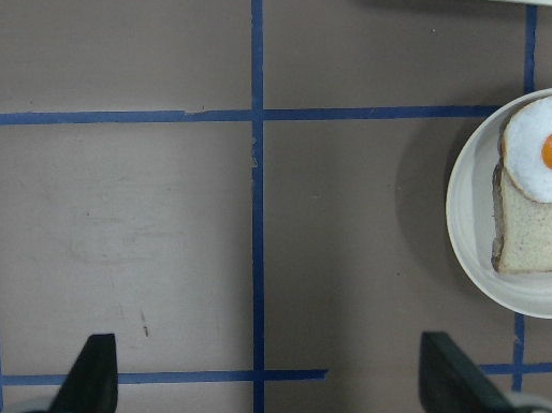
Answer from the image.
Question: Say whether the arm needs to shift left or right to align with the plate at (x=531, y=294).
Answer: Right.

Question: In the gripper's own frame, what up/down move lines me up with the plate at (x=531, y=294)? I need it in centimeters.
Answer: 9 cm down.

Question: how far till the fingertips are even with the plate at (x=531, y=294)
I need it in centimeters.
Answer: Roughly 28 cm.

